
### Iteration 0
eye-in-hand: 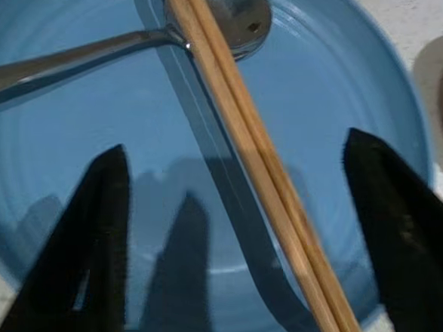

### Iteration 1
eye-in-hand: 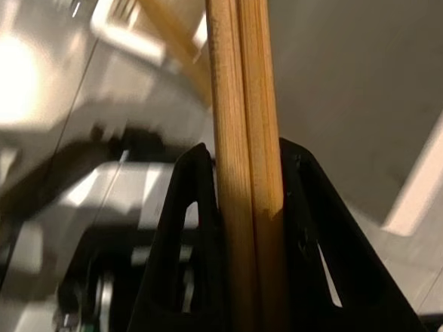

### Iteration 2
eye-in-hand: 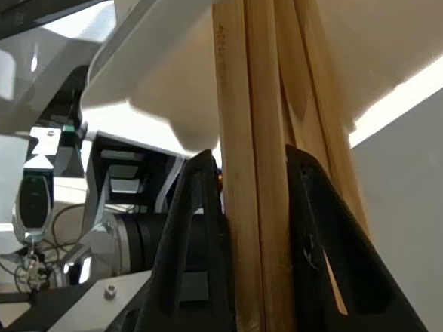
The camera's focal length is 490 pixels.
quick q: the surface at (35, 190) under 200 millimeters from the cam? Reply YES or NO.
NO

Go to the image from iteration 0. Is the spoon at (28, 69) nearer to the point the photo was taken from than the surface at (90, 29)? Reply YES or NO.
YES

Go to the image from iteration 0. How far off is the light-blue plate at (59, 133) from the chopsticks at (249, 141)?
81 millimeters

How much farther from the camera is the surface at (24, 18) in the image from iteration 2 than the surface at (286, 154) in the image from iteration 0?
259 millimeters

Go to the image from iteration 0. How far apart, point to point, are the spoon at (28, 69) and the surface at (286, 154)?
118 millimeters

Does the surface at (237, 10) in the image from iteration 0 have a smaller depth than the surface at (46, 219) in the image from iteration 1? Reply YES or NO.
YES

